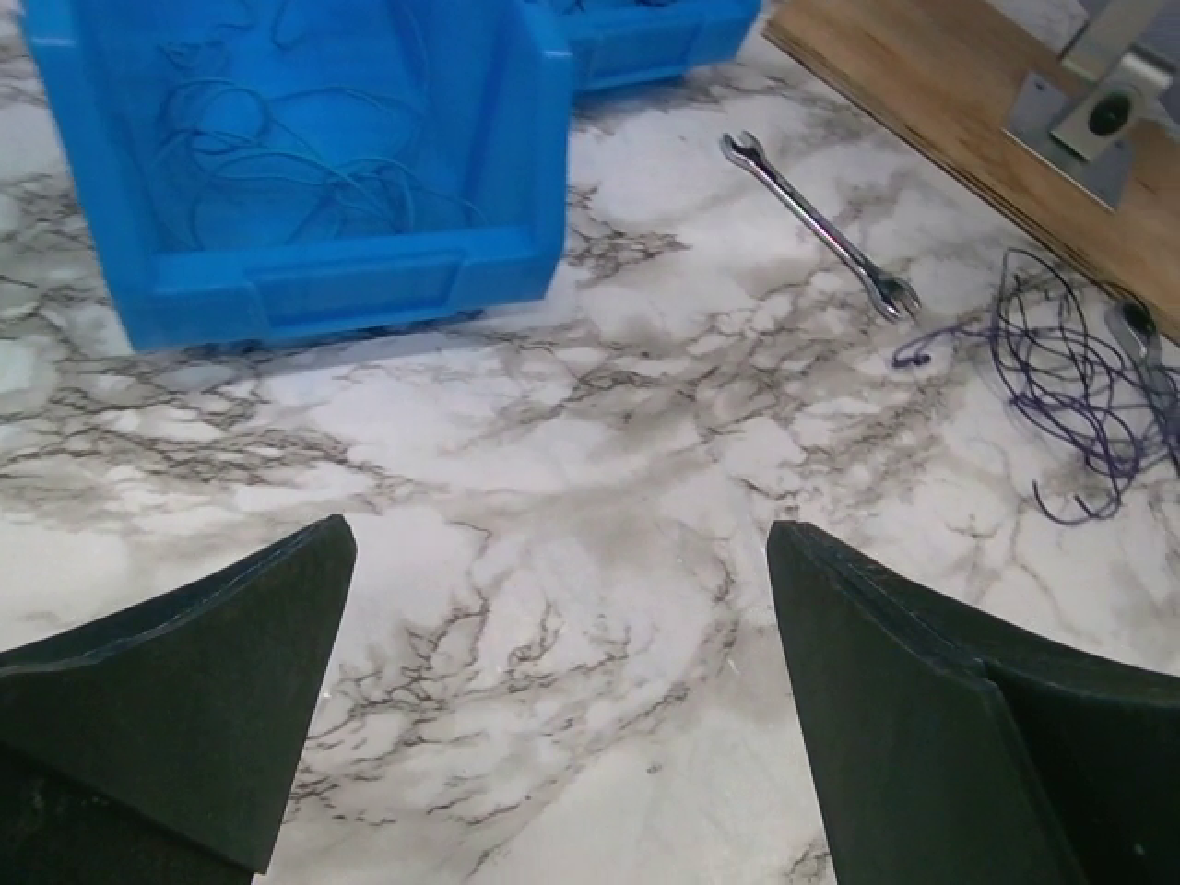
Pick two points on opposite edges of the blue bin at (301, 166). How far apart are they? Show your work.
Actual span ≈ 14.8 cm
Edges: (74, 174), (565, 174)
Span in the image = 565 - 74 = 491 px
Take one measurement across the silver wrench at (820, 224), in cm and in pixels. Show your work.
Actual span ≈ 14.7 cm
Edges: (735, 138), (912, 316)
Span in the image = √((912 - 735)² + (316 - 138)²) = 251 px
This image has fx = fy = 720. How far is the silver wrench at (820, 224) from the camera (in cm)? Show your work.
Distance from the camera = focal length × actual span / span in the image = 720 × 14.7 / 251 = 42.2 cm
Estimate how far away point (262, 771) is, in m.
0.107
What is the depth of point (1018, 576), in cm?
34.9
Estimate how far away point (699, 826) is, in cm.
25.3
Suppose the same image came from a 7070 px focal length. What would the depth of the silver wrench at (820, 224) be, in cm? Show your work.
Distance from the camera = focal length × actual span / span in the image = 7070 × 14.7 / 251 = 414.1 cm
